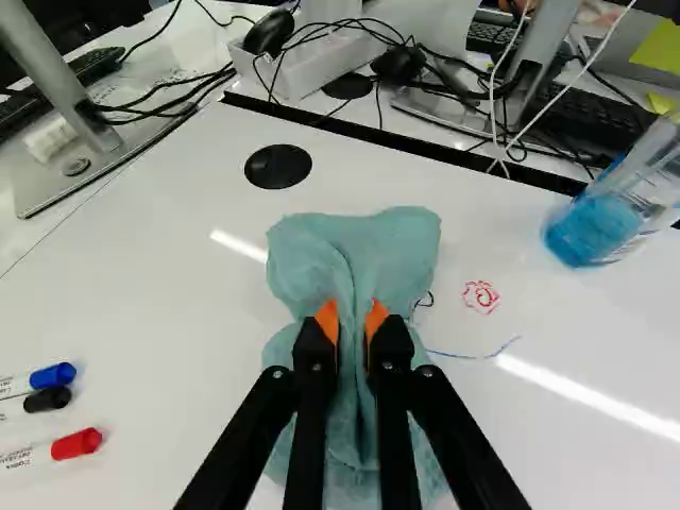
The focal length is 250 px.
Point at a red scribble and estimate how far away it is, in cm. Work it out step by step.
Location: (482, 296)
Opposite edges: (465, 288), (497, 304)
Span in pixels = √((497 − 465)² + (304 − 288)²) = 36 px
Physical span ≈ 3.3 cm
Distance from the camera = focal length × physical span / span in pixels = 250 × 3.3 / 36 = 22.9 cm
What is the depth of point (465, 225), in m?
0.29
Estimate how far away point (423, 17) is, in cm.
41.8
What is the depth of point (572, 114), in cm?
33.7
